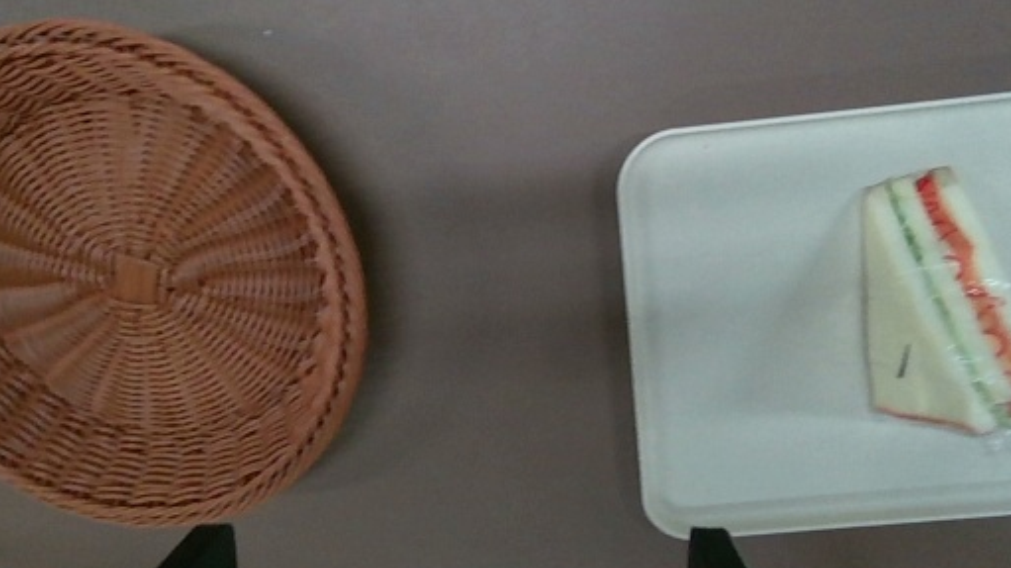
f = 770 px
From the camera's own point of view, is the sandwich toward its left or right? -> Right
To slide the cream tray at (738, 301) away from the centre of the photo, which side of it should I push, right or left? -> Left
